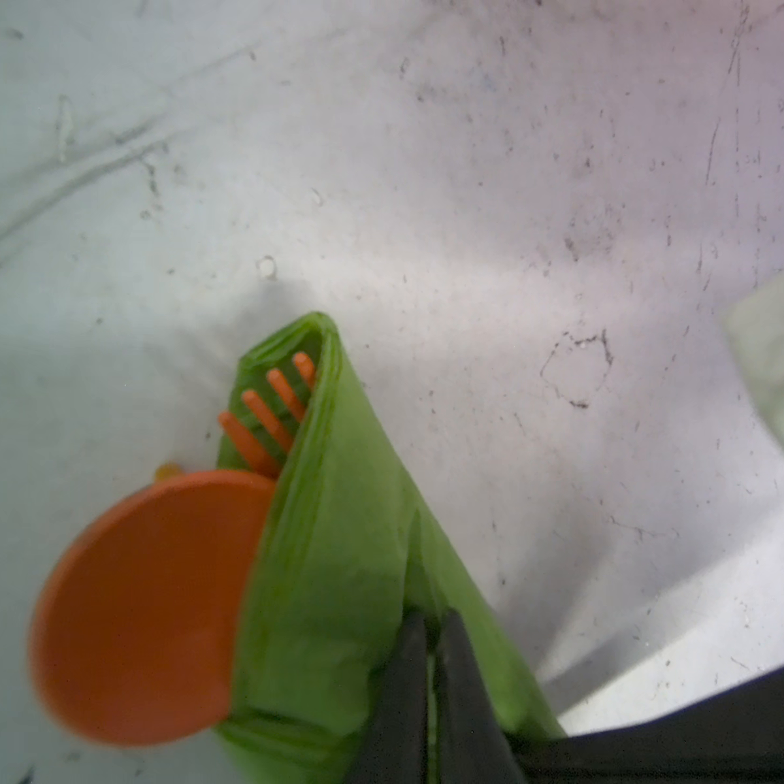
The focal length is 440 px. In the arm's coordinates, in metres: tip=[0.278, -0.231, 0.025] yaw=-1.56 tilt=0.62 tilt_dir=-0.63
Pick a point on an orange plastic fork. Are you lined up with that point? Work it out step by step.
Orange plastic fork: pixel (267, 413)
Spot straight below the gripper: (411, 618)
Offset right in the picture ≈ -0.033 m
Offset up in the picture ≈ 0.045 m
Picture right, in the arm's axes = (cos(yaw), sin(yaw)) = (cos(-1.56), sin(-1.56)) = (0.011, -1.000)
Picture up, in the arm's axes = (-sin(yaw), cos(yaw)) = (1.000, 0.011)
Move = offset right · picture right + offset up · picture up = -0.033 · (0.011, -1.000) + 0.045 · (1.000, 0.011) = (0.045, 0.033) m
Goal = tip + move = (0.278, -0.231) + (0.045, 0.033) = (0.323, -0.198) m
Distance to move = √(0.045² + 0.033²) = 0.056 m
Lined up (within 0.02 m)? 0.056 ≥ 0.02, so no
